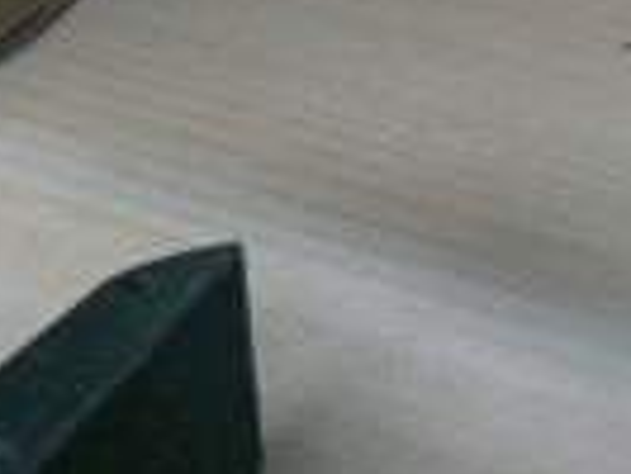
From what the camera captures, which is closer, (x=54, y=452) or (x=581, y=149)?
(x=54, y=452)

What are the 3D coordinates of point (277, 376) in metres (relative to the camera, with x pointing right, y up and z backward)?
(-0.003, -0.014, -0.111)

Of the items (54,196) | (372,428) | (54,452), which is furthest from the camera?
(54,196)

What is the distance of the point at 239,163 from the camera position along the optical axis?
0.12 meters

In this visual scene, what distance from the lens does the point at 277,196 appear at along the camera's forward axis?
0.12m

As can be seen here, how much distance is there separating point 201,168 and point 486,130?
3.3cm

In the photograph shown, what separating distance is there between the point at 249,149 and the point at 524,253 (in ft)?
0.12

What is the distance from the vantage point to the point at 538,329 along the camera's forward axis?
0.11 m

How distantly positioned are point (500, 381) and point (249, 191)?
0.121 feet

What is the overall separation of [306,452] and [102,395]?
0.04 meters

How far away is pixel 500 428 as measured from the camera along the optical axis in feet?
0.33

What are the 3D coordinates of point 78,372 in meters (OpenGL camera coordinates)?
(-0.015, -0.009, -0.072)

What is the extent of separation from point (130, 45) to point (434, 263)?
0.163ft

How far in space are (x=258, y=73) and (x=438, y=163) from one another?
2.6 cm

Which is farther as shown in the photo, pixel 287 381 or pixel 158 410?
pixel 287 381

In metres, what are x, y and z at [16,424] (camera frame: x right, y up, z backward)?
(-0.017, -0.011, -0.067)

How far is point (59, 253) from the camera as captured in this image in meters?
0.12

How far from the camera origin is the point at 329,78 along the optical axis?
0.418 ft

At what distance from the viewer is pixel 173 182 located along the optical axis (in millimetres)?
125

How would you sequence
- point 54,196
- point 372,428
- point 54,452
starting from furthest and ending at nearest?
1. point 54,196
2. point 372,428
3. point 54,452

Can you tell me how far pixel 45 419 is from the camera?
0.07m

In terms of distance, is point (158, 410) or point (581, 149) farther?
point (581, 149)

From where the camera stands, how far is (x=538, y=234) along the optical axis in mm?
111
